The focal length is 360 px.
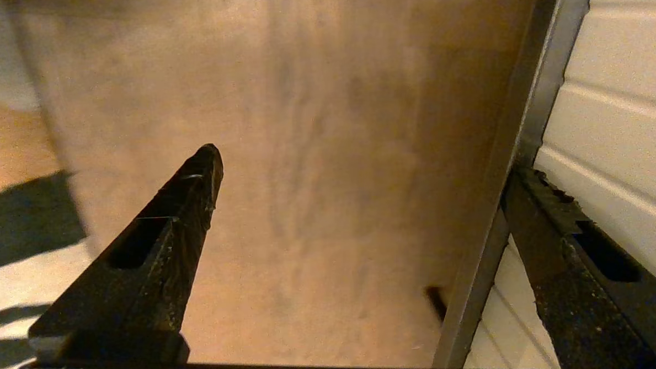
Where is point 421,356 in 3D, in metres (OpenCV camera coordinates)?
(0.157, 0.291, 0.595)

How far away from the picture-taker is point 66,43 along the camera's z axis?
29.9 centimetres

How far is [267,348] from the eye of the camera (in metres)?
0.527

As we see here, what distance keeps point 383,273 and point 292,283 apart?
0.127 metres

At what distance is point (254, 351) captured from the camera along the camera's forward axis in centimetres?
52.3

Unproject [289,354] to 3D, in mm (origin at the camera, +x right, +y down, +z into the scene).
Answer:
(-59, 262, 541)

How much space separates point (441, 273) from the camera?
51.8 centimetres

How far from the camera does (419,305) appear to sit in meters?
0.540

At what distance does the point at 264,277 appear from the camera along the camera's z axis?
0.470 meters

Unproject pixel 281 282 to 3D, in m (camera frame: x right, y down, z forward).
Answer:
(-0.064, 0.133, 0.480)

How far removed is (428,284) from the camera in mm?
524

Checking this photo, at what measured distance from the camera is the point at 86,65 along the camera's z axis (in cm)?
31.3

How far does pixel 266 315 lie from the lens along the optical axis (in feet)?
1.641
